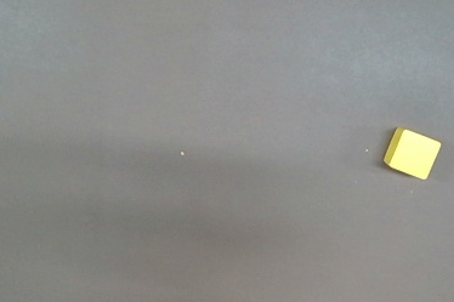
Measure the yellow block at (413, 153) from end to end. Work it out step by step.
Physical span ≈ 5.7 cm
Edges: (390, 144), (434, 162)
Span in pixels = √((434 − 390)² + (162 − 144)²) = 48 px
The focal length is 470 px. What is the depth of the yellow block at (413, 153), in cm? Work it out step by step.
Depth = focal length × physical span ÷ span in pixels = 470 × 5.7 ÷ 48 = 55.8 cm
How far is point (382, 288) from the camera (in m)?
0.657
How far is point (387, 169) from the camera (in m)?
0.627
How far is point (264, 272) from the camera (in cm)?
66.4
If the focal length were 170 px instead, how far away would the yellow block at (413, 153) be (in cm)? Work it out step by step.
Depth = focal length × physical span ÷ span in pixels = 170 × 5.7 ÷ 48 = 20.2 cm
